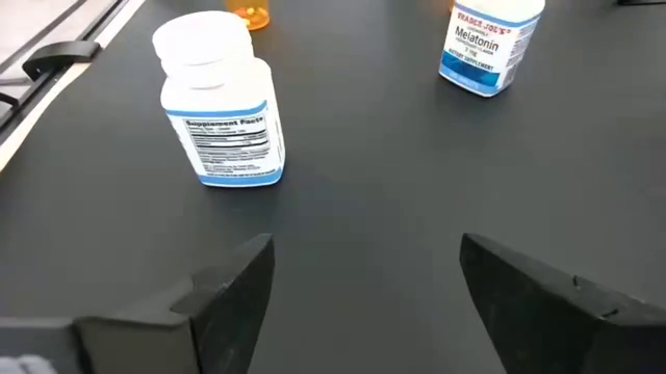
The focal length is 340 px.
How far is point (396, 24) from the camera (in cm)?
31.9
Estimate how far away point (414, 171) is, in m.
0.20
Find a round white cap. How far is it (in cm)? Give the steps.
Location: (195, 41)
Edges: (155, 49), (244, 27)
Size in the image = √((244 - 155)² + (49 - 27)²) = 92 px
Real size ≈ 3.8 cm
Distance from the camera = focal length × real size / size in the image = 340 × 3.8 / 92 = 14.0 cm
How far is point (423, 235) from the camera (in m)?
0.17
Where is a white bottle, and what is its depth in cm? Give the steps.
Location: (219, 92)
Edges: (166, 110), (274, 91)
Size in the image = √((274 - 166)² + (110 - 91)²) = 110 px
Real size ≈ 5.0 cm
Distance from the camera = focal length × real size / size in the image = 340 × 5.0 / 110 = 15.5 cm
